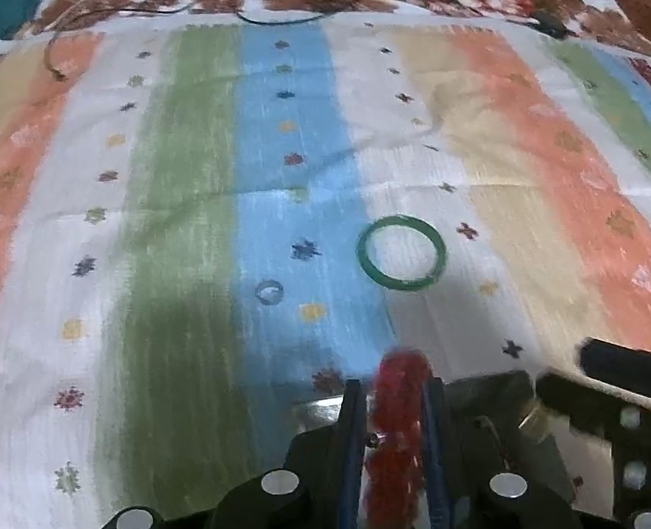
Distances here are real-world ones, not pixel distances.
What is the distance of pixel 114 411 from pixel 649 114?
2.667ft

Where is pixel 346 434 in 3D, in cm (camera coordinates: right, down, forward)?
(0.4, 3.5, 9.2)

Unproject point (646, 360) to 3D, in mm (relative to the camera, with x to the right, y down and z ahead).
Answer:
(126, 38, 153)

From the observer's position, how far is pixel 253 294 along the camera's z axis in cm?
35.8

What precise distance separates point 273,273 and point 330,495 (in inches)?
11.86

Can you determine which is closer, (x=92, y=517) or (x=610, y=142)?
(x=92, y=517)

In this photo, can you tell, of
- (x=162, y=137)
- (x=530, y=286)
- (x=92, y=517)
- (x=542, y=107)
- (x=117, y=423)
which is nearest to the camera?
(x=92, y=517)

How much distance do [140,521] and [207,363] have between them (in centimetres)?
25.9

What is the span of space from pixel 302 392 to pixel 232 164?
0.241 m

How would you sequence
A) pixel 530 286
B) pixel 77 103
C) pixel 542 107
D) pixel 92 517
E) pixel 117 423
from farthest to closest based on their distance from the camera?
pixel 542 107, pixel 77 103, pixel 530 286, pixel 117 423, pixel 92 517

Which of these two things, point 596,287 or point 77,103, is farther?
point 77,103

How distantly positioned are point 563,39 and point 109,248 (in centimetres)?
81.3

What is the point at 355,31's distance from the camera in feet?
2.130

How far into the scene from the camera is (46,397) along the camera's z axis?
0.947 ft

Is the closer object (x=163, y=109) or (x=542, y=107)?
(x=163, y=109)

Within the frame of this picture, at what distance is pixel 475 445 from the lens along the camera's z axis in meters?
0.084

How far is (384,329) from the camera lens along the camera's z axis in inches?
13.63

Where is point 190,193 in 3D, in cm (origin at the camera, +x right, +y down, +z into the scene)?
(-12.5, -6.6, 42.2)

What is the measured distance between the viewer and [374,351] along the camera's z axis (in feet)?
1.100

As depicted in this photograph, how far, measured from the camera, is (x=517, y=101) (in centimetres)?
55.9

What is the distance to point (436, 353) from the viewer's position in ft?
1.094

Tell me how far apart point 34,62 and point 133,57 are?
0.181m

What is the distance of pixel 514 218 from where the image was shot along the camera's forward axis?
42.2 cm
